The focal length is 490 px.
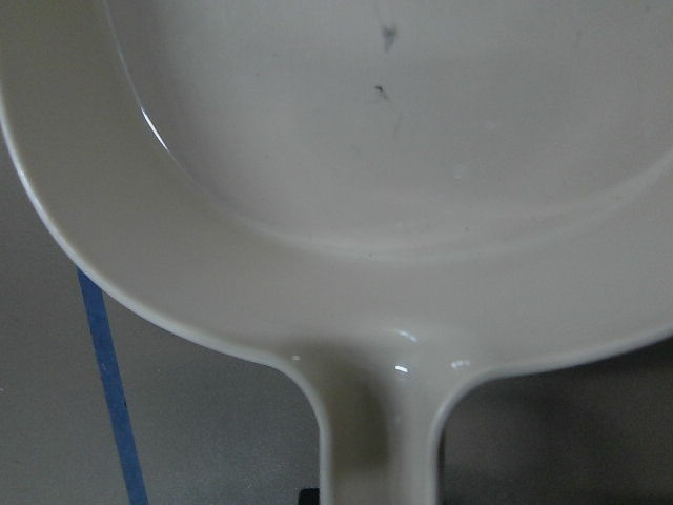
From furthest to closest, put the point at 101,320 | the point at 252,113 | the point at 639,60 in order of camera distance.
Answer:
the point at 101,320
the point at 252,113
the point at 639,60

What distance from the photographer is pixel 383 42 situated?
0.502 feet

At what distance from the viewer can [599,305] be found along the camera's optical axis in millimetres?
129

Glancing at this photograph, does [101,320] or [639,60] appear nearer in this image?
[639,60]

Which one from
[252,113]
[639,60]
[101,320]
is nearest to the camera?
[639,60]

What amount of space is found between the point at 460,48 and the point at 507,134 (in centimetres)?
3.0

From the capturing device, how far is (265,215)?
17.2 centimetres

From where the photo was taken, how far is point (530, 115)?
150 mm

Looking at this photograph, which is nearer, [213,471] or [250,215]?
[250,215]

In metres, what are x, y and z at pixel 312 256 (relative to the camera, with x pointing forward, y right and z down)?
(0.165, -0.008, 0.000)

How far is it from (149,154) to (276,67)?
5.3 cm

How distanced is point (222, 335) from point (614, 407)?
134 mm

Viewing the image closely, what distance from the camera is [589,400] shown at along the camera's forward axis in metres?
0.168

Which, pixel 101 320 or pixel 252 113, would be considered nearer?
pixel 252 113

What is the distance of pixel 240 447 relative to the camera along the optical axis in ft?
0.676

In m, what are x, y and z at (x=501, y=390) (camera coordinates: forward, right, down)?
(0.174, 0.058, 0.048)

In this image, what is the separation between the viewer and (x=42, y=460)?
0.763 feet

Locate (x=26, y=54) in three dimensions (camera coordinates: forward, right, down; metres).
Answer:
(0.153, -0.097, -0.063)

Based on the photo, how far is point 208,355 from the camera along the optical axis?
0.199 m

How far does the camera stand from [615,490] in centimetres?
17.3

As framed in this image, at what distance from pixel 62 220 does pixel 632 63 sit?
0.567 ft

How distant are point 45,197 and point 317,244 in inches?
3.31

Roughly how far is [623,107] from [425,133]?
5.8 centimetres
